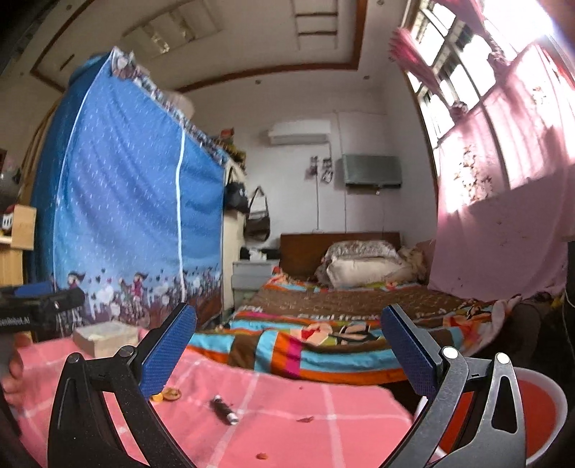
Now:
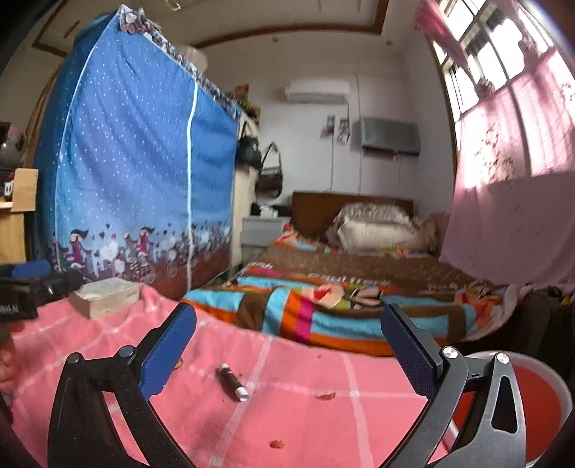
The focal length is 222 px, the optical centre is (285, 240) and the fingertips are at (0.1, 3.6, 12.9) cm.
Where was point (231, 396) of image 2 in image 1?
[223, 421]
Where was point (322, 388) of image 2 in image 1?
[302, 413]
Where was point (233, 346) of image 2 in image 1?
[225, 381]
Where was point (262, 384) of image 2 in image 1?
[250, 411]
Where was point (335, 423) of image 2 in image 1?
[314, 440]
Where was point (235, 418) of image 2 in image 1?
[227, 437]
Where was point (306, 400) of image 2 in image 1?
[288, 422]
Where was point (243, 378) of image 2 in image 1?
[234, 407]
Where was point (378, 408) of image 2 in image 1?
[353, 427]
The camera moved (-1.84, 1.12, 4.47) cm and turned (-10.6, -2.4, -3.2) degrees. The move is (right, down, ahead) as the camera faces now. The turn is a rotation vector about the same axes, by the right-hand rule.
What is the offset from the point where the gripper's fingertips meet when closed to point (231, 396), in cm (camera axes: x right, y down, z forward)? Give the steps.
Match in image 1: (223, 421)
Lens distortion: too large to triangulate
Depth by eye ≈ 16.5 cm
Right of the camera ≈ -5.0 cm
Down from the camera ≈ 14.6 cm
Offset = (right, down, depth) - fingertips = (-5.0, 14.6, 16.5) - (0.1, 3.6, 12.9) = (-5.1, 11.0, 3.6) cm
Is that point where the fingertips would close? no
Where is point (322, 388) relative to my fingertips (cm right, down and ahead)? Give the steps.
Match in image 1: (302, 413)
Lens distortion: too large to triangulate
Depth by eye ≈ 18.6 cm
Right of the camera ≈ 3.8 cm
Down from the camera ≈ 15.0 cm
Offset = (right, down, depth) - fingertips = (3.8, 15.0, 18.6) - (0.1, 3.6, 12.9) = (3.7, 11.4, 5.7) cm
Is that point where the fingertips would close? no
